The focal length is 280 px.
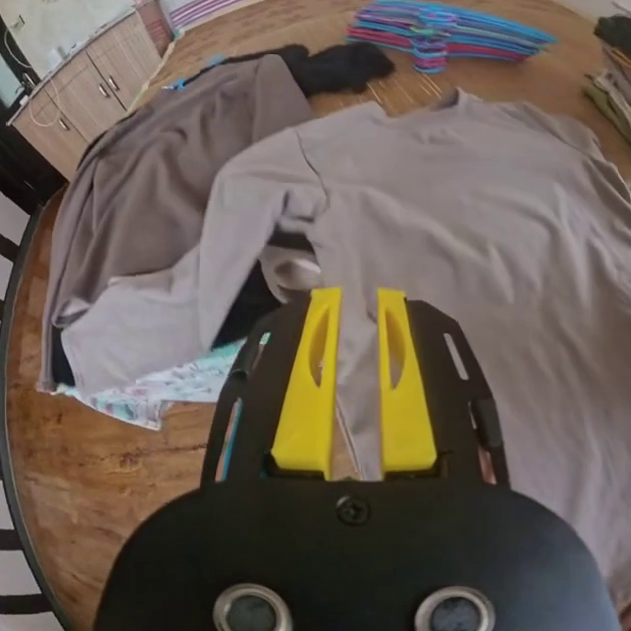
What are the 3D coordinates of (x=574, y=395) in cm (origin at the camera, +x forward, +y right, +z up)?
(17.5, 22.0, -7.8)

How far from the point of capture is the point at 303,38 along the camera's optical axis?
1.947 feet

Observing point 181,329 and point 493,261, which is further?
point 181,329

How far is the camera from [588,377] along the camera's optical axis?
17.5cm

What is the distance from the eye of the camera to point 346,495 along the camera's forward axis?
0.052 meters

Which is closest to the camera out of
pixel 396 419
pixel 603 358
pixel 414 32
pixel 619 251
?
pixel 396 419

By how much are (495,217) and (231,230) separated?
11.21 inches

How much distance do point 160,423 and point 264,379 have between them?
744 mm

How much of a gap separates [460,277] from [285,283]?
0.175 m

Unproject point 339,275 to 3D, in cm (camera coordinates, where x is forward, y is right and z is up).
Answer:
(25.8, 2.1, 3.6)

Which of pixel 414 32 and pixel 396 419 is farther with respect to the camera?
pixel 414 32

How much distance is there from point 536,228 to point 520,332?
0.132 meters

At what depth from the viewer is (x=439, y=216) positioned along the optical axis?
0.280 m

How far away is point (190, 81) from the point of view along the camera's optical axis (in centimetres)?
55.0

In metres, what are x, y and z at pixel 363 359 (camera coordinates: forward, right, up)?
(0.259, 0.043, -0.041)

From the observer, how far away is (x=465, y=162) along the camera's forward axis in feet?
0.958

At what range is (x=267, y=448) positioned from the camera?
0.067 metres

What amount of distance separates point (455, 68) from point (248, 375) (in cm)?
67.9

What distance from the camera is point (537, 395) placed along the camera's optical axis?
19.0 cm

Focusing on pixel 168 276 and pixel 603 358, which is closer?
pixel 603 358

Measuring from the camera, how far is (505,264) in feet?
0.810

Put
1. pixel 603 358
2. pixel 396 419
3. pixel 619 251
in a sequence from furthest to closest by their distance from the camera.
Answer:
pixel 619 251, pixel 603 358, pixel 396 419

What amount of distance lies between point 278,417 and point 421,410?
1.50 inches
